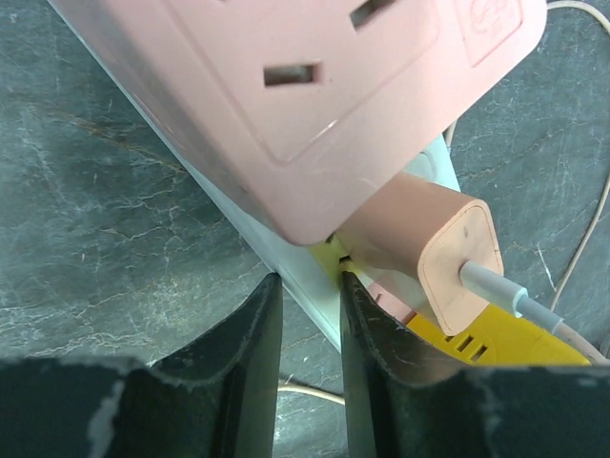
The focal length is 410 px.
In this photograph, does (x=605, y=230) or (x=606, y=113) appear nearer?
(x=606, y=113)

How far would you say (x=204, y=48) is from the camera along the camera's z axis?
6.4 cm

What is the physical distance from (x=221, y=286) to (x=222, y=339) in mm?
74

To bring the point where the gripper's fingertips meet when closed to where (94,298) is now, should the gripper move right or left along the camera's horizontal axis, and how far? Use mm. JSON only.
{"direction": "left", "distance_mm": 71}

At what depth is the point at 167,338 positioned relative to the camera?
0.516 ft

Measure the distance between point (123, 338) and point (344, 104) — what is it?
0.120m

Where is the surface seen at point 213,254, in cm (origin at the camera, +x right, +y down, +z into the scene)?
(-3.4, 0.9, 15.4)

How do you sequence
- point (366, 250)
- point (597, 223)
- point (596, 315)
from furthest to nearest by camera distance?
point (596, 315), point (597, 223), point (366, 250)

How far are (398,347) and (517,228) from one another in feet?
0.669

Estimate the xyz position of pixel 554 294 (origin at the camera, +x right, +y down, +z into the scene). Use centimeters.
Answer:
(19.2, 5.0, 31.1)

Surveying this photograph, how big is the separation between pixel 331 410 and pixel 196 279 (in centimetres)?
11.9

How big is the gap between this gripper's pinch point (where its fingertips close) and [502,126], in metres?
0.137

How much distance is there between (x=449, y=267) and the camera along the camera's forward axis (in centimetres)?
10.5

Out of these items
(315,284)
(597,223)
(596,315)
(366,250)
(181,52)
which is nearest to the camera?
(181,52)

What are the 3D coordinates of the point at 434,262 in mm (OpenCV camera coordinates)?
(32, 8, 101)

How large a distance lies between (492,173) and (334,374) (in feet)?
0.447

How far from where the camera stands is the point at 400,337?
88 mm

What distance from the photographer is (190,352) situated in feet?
0.267

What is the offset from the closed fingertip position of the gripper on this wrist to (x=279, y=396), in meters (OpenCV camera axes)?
(-0.014, 0.062, 0.050)

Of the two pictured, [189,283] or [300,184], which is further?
[189,283]

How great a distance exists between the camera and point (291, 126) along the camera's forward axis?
7.2cm

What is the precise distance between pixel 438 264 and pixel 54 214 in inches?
4.35

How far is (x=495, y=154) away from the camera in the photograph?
0.703 feet

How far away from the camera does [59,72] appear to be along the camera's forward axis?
0.111 m

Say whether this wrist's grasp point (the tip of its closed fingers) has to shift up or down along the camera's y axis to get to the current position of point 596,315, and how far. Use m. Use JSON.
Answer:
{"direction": "down", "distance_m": 0.061}

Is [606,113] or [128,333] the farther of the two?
[606,113]

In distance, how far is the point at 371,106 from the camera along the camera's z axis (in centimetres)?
7.7
